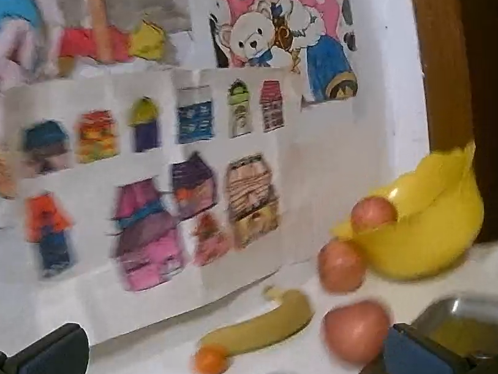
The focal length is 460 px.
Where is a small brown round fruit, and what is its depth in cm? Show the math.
Position in the image: (341, 266)
Edges: (341, 240), (341, 293)
Span in pixels = 293 - 240 = 53 px
Physical span ≈ 6.6 cm
Depth = focal length · physical span / span in pixels = 460 · 6.6 / 53 = 57.3 cm
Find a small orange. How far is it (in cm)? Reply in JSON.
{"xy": [212, 360], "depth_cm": 43.0}
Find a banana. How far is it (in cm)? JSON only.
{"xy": [266, 330], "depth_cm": 46.4}
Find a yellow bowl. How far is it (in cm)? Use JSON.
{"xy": [433, 222], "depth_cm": 48.2}
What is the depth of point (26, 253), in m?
0.396
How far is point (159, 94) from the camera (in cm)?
45.0
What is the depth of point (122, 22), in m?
0.420
